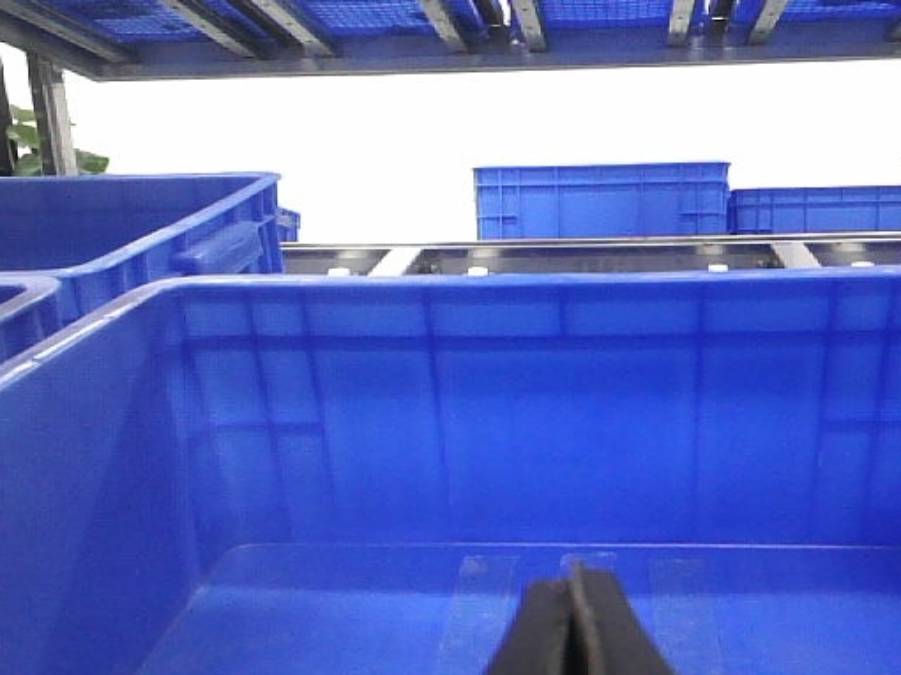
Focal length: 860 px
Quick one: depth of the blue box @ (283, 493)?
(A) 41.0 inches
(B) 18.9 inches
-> B
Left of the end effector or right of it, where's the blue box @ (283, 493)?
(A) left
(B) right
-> A
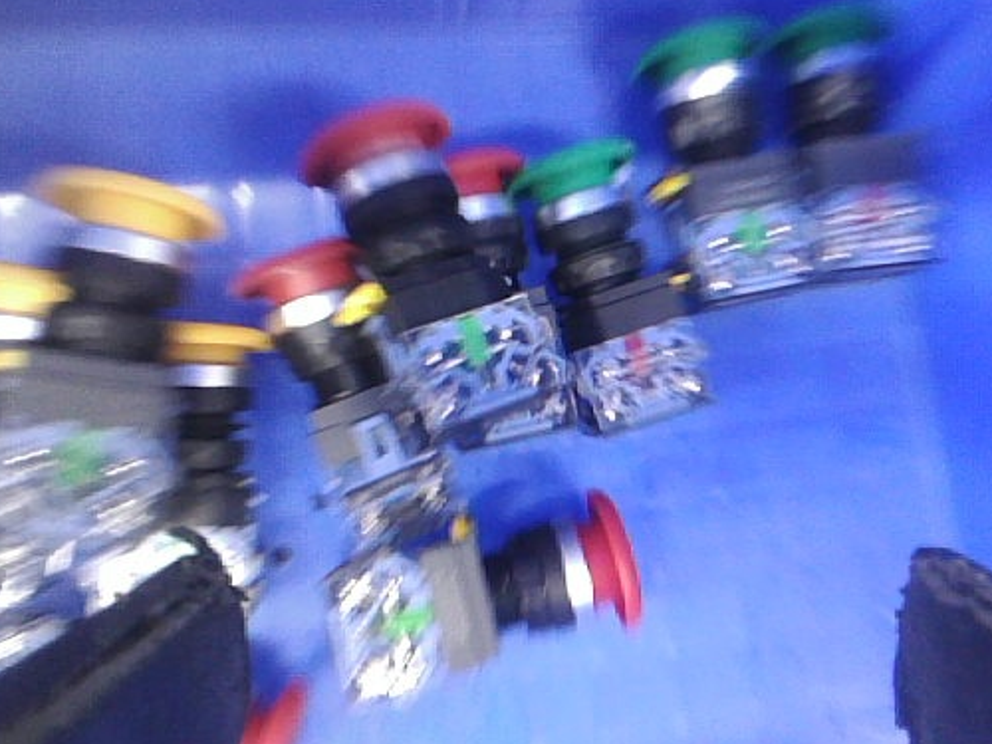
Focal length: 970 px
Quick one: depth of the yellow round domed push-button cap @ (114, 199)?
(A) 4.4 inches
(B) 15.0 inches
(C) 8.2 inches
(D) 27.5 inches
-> C
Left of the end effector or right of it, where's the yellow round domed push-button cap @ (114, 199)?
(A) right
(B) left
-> B
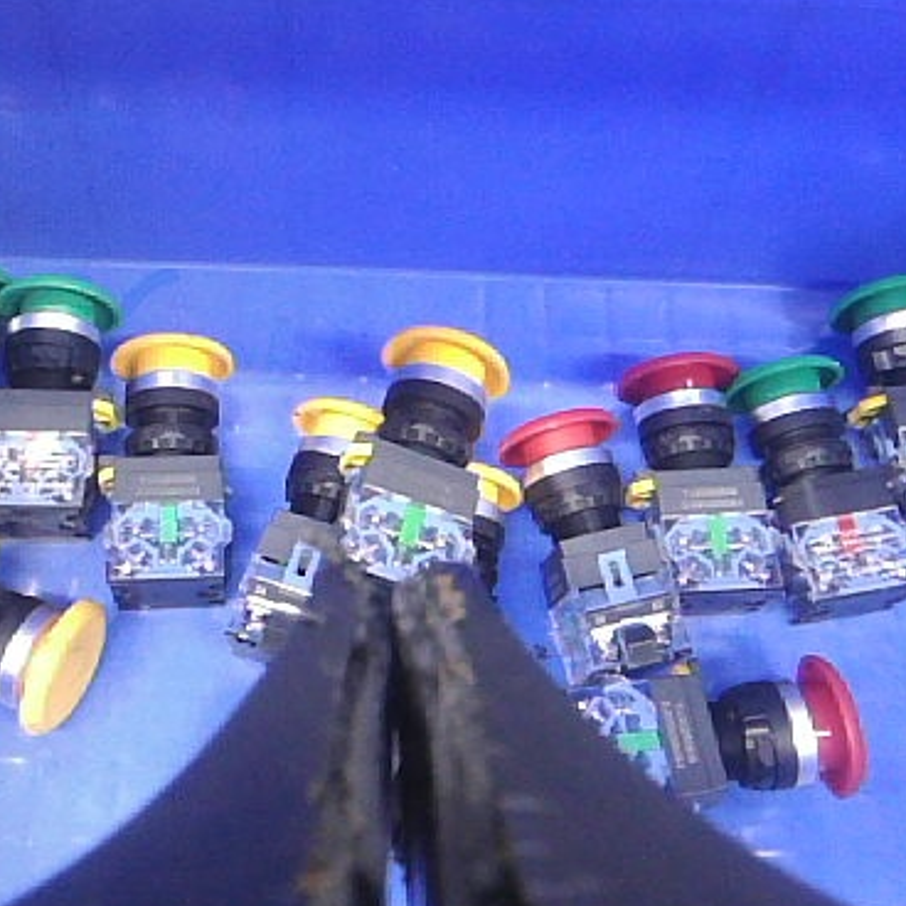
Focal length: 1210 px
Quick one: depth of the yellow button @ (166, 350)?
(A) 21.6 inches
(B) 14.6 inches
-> B
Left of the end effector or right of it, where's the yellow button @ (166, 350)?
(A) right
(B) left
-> B
